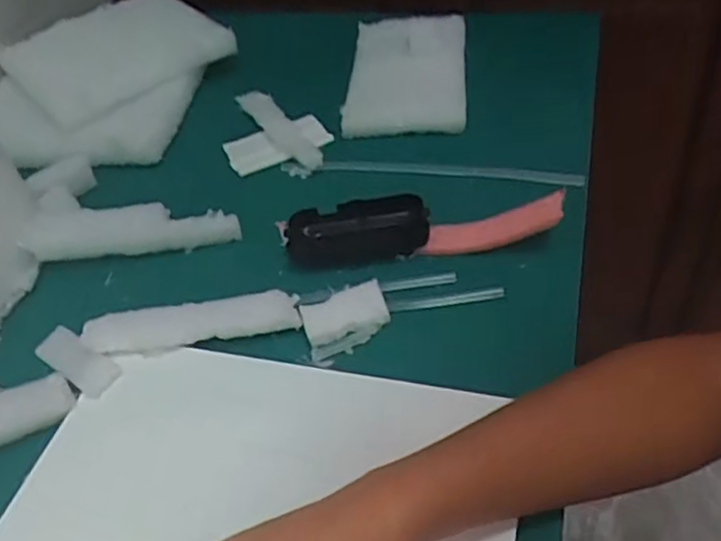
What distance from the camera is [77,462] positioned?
44.1 cm

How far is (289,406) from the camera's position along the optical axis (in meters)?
0.45

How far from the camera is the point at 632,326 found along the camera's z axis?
1.08 metres

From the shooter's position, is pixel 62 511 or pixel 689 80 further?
pixel 689 80

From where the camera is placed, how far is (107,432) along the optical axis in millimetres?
451

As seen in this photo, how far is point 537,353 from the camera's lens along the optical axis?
0.50 metres

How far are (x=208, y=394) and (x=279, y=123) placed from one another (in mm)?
322

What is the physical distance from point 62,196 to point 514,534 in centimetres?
46.6

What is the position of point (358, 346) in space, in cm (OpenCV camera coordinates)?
(-0.1, 5.3, 49.0)

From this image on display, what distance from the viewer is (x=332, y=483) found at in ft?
1.38

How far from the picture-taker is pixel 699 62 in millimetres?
846

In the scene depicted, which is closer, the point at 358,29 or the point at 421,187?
the point at 421,187

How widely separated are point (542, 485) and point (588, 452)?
0.03 m

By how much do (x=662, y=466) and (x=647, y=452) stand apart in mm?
16

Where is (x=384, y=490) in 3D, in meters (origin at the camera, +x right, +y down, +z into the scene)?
(0.011, 0.105, 0.331)

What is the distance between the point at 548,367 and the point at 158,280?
12.34 inches

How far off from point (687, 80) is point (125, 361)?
737 millimetres

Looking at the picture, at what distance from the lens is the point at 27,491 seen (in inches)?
17.07

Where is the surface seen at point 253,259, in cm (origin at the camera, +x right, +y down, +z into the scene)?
(-8.8, -0.9, 57.4)

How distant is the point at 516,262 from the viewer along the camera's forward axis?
1.713ft

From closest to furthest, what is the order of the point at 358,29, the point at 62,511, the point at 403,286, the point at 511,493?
1. the point at 511,493
2. the point at 62,511
3. the point at 403,286
4. the point at 358,29

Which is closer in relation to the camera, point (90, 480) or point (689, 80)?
point (90, 480)

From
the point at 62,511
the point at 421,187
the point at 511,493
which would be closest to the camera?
the point at 511,493
